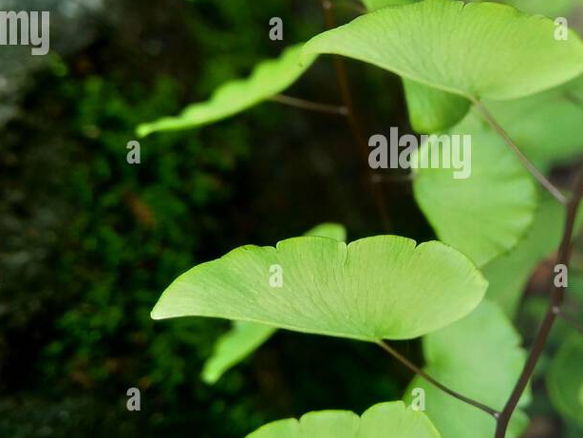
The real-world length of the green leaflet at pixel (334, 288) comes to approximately 2.9 centimeters.
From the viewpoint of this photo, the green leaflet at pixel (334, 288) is 8.2 centimeters away.
